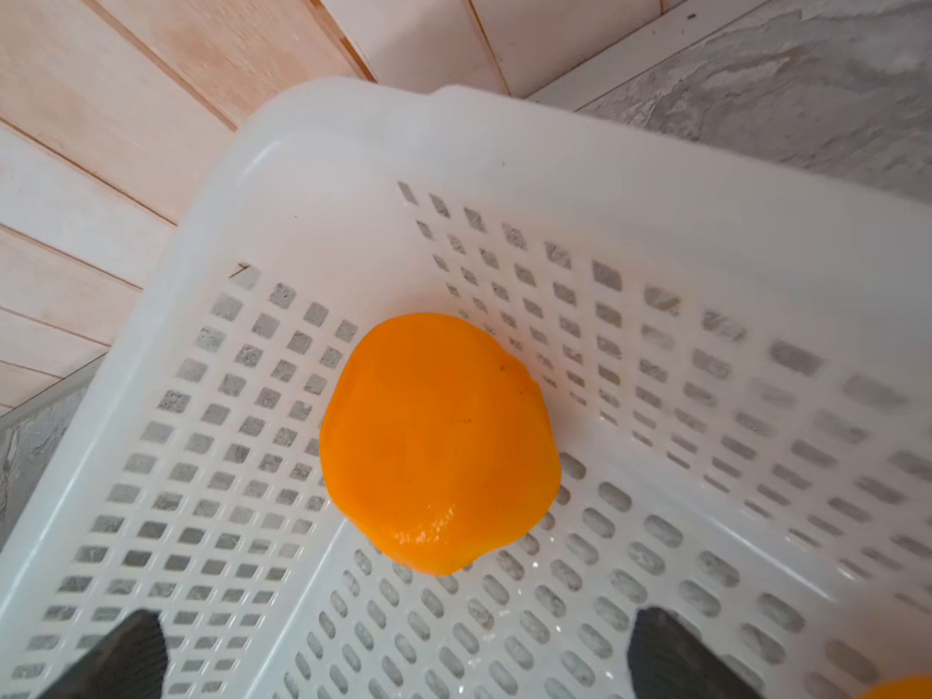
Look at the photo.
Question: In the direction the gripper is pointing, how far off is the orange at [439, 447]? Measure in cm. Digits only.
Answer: 4.9

